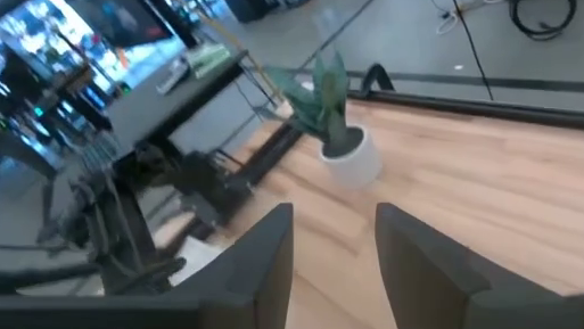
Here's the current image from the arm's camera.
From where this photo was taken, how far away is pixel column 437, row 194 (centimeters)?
56.0

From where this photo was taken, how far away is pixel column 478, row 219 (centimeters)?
49.7

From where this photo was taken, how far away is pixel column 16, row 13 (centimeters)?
348.9

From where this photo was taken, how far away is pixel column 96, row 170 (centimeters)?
39.6

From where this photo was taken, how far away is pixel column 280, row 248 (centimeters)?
7.6

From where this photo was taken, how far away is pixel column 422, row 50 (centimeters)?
261.4

